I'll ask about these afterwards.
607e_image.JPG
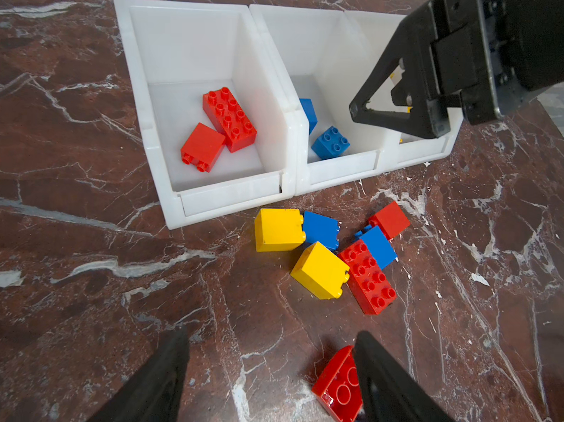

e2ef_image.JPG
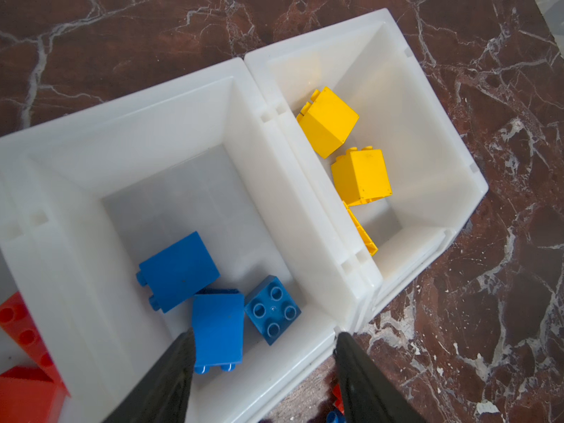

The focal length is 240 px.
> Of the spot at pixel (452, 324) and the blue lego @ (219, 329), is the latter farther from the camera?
No
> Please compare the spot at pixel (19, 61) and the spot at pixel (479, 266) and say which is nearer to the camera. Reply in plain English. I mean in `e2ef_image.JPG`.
That would be the spot at pixel (19, 61).
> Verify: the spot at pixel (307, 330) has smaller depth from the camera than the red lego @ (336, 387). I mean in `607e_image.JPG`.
No
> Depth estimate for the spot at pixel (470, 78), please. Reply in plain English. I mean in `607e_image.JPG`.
Estimated at 13.1 cm.
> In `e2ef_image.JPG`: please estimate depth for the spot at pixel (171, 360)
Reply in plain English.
Maybe 7.4 cm.
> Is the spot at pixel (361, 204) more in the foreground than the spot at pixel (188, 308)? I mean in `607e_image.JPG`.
No
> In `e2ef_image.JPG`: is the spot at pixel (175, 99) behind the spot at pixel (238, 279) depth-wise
No
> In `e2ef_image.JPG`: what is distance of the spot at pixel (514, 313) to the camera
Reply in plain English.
That's 27.5 cm.
